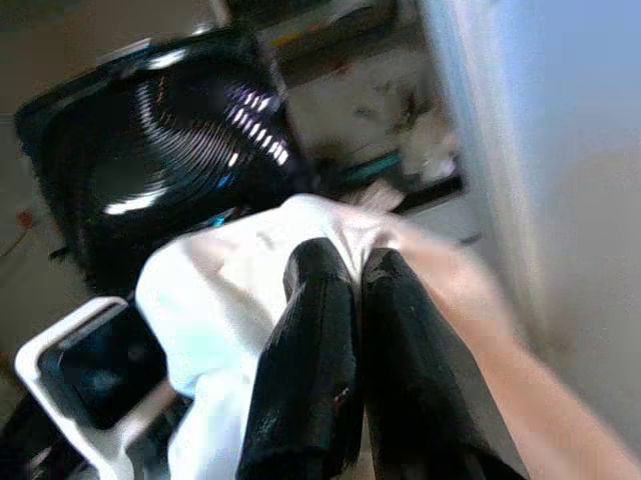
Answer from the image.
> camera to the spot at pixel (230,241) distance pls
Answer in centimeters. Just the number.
12.4
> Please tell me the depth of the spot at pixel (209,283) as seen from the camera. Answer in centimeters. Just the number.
11.2
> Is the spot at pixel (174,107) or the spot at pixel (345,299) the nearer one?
spot at pixel (345,299)
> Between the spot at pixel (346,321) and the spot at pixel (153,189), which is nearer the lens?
spot at pixel (346,321)
